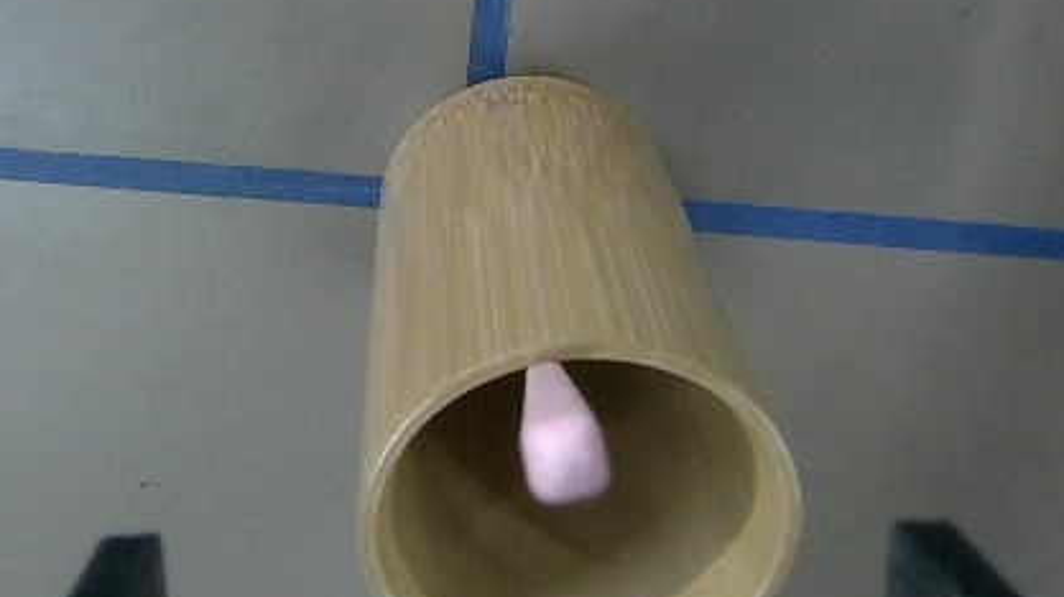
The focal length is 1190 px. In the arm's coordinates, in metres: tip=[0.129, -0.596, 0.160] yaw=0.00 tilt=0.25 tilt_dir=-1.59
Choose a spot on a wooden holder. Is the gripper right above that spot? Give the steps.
Wooden holder: pixel (537, 238)
Where the gripper would land: (499, 347)
Error right in the image ≈ 0.009 m
Error up in the image ≈ 0.005 m
Image right, in the arm's axes = (cos(yaw), sin(yaw)) = (cos(0.00), sin(0.00)) = (1.000, 0.000)
Image up, in the arm's axes = (-sin(yaw), cos(yaw)) = (0.000, 1.000)
Move = error right * image right + error up * image up = 0.009 * (1.000, 0.000) + 0.005 * (0.000, 1.000) = (0.009, 0.005) m
Goal = tip + move = (0.129, -0.596) + (0.009, 0.005) = (0.138, -0.591) m
Distance to move = sqrt(0.009^2 + 0.005^2) = 0.010 m
Lined up (within 0.02 m)? 0.010 < 0.02, so yes
